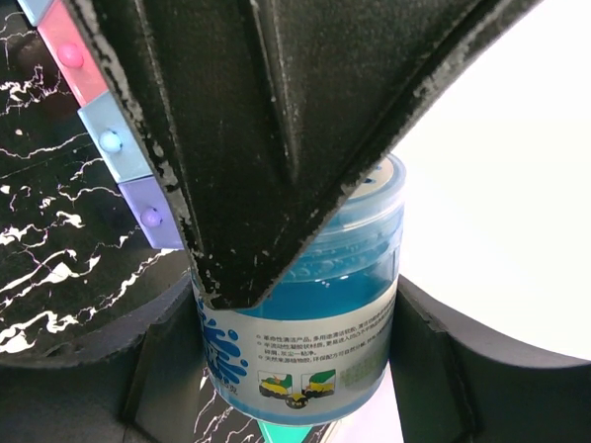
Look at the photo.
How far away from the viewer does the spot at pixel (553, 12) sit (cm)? About 40.5 cm.
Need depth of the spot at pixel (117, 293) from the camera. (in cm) About 37.2 cm.
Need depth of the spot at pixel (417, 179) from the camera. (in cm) About 59.6 cm.
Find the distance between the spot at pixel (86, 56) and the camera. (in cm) About 31.5 cm.
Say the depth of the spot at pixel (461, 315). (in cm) About 9.4 cm.
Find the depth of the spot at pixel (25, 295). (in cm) About 31.7 cm.
